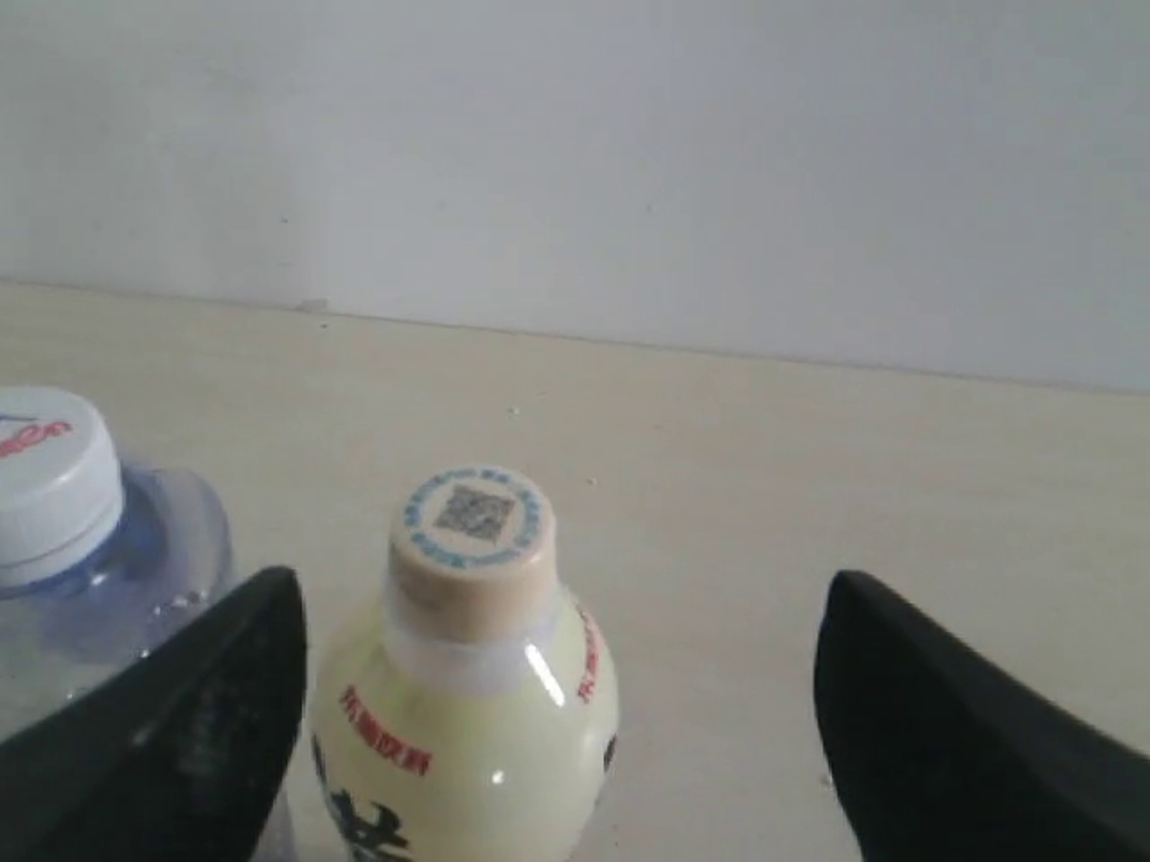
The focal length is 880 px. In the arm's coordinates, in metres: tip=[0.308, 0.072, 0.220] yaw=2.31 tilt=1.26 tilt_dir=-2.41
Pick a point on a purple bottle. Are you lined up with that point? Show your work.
Purple bottle: at (70, 521)
Going straight down, the gripper lands: below the picture
Error right in the picture ≈ -0.080 m
Error up in the picture ≈ 0.025 m
Picture right, in the arm's axes = (cos(yaw), sin(yaw)) = (cos(2.31), sin(2.31)) = (-0.674, 0.739)
Picture up, in the arm's axes = (-sin(yaw), cos(yaw)) = (-0.739, -0.674)
Move = error right × picture right + error up × picture up = -0.080 × (-0.674, 0.739) + 0.025 × (-0.739, -0.674) = (0.035, -0.076) m
Goal = tip + move = (0.308, 0.072) + (0.035, -0.076) = (0.343, -0.004) m
Distance to move = √(0.035² + (-0.076)²) = 0.084 m
Lined up (within 0.02 m)? 0.084 ≥ 0.02, so no
